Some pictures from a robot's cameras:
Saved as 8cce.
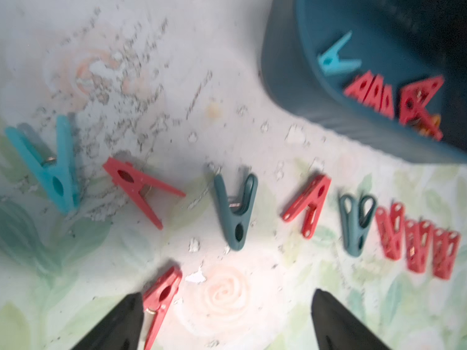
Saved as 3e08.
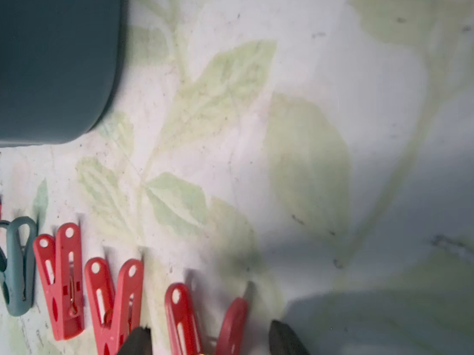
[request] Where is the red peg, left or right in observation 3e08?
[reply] left
